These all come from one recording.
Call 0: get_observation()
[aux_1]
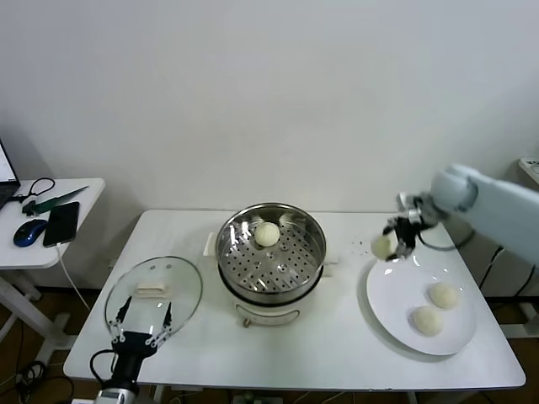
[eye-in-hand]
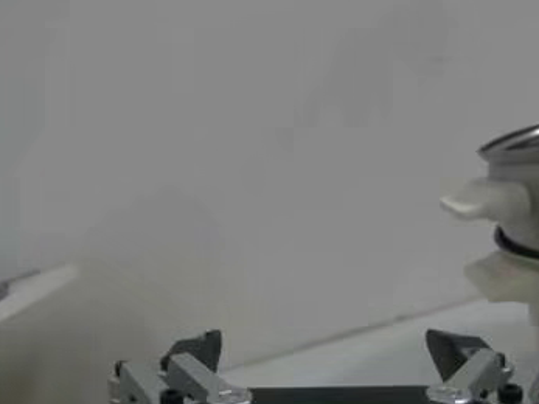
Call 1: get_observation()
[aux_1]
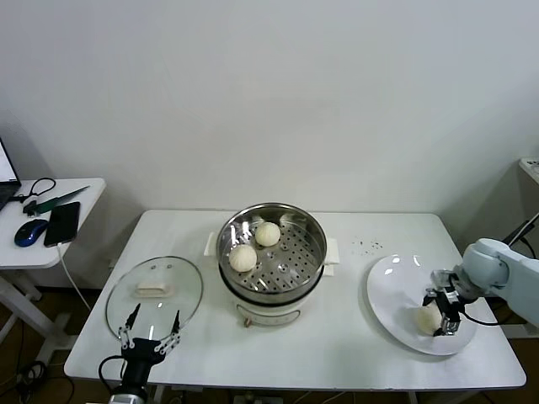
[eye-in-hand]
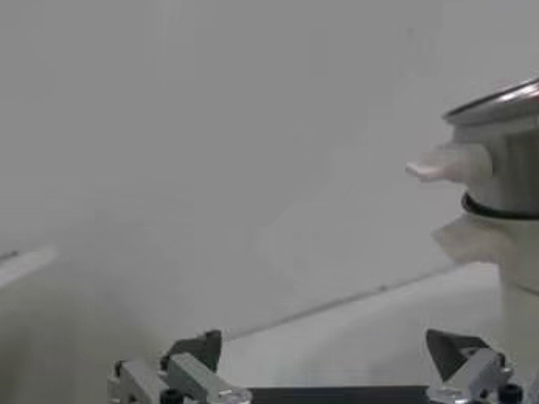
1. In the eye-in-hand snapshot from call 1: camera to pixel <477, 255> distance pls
0.342 meters
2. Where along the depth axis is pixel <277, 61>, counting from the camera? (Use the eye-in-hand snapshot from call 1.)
0.681 meters
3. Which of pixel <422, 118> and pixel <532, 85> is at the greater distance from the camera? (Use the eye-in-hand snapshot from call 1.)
pixel <422, 118>
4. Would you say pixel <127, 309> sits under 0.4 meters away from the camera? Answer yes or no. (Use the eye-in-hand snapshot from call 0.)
no
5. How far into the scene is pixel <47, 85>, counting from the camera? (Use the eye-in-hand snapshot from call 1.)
0.715 meters
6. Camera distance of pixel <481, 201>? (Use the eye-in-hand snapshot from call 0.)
0.333 meters
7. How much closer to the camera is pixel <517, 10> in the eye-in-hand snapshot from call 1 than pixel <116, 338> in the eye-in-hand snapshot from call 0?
0.104 meters
